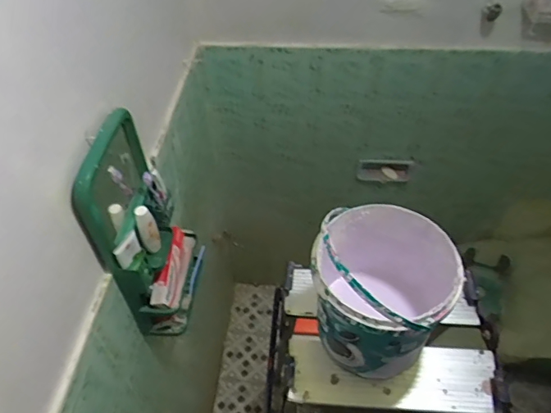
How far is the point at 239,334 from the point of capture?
8.637ft

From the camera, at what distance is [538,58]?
5.025 feet

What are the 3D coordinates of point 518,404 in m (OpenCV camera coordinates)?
(1.142, 0.930, 2.191)

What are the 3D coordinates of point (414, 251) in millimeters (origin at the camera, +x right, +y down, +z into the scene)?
(187, 60, 628)

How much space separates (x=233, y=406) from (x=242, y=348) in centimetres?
32.5

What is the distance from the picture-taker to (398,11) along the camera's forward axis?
159.9 cm

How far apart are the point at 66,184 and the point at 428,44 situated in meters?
1.289

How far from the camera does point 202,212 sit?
7.170ft

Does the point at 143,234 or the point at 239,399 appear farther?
the point at 239,399

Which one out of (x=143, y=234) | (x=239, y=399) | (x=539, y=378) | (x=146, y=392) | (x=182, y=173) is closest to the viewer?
(x=143, y=234)

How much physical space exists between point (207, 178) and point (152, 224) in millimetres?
1045

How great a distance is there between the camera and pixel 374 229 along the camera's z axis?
61.7 cm

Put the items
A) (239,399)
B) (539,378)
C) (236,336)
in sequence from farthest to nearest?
1. (236,336)
2. (239,399)
3. (539,378)

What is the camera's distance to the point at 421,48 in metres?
1.697

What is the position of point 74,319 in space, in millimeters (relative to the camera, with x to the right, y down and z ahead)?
(-376, 212, 870)

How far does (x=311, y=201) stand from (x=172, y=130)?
3.174 feet

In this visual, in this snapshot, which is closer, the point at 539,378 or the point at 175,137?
the point at 175,137

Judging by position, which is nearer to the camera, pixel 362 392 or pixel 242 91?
pixel 362 392

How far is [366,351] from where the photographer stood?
54.9 centimetres

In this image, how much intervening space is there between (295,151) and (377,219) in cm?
143.9

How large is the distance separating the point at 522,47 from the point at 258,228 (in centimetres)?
132.7

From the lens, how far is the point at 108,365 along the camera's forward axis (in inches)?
39.72

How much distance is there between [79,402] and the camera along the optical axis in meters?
0.885
